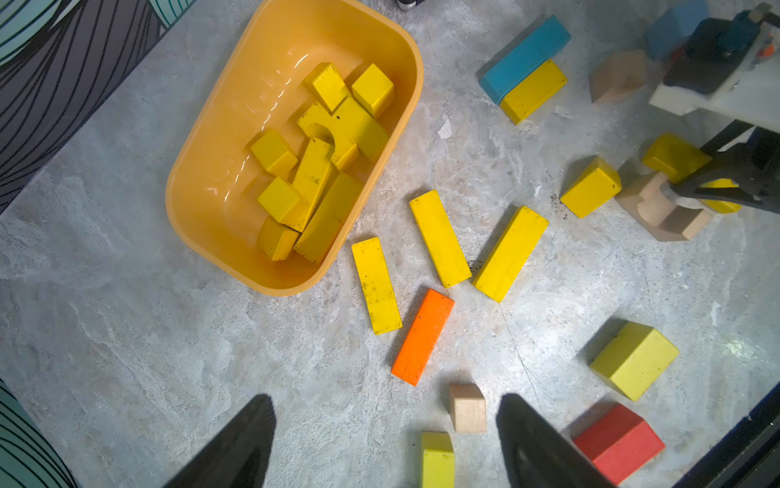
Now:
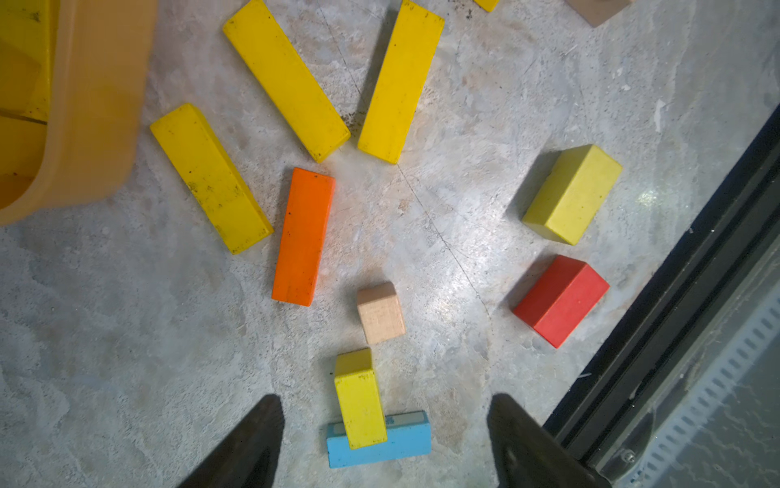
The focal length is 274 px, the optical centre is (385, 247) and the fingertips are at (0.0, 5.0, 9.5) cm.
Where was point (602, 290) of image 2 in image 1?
[658, 448]
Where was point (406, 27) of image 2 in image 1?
[523, 221]
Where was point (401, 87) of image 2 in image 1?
[512, 255]
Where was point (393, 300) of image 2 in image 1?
[481, 402]
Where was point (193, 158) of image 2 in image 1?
[370, 268]
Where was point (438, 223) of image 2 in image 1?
[521, 350]
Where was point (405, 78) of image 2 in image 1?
[516, 250]
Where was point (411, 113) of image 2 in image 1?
[516, 273]
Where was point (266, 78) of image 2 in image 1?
[427, 232]
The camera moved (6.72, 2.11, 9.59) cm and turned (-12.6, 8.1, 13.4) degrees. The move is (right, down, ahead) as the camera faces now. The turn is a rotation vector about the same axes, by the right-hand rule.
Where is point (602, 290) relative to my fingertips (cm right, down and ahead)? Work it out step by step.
Same point in image 1: (658, 448)
Lens distortion: small, but non-square pixels can throw off triangulation
Depth by eye ~ 20.1 cm
Right of the camera ~ 16.0 cm
Down from the camera ~ 3.0 cm
Offset = (right, down, depth) - fingertips = (16.0, 3.0, 20.1) - (0.0, 5.0, 9.5) = (16.0, -2.0, 10.6) cm
Between the fingers? no
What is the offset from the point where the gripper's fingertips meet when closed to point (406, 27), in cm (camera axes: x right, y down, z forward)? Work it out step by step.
Same point in image 1: (523, 221)
Lens distortion: small, but non-square pixels can throw off triangulation
Depth by eye ~ 17.3 cm
Right of the camera ~ 1.3 cm
Down from the camera ~ -13.0 cm
Offset = (right, down, depth) - fingertips = (1.3, -13.0, 17.3) - (0.0, 5.0, 9.5) = (1.3, -18.0, 7.8) cm
Between the fingers? no
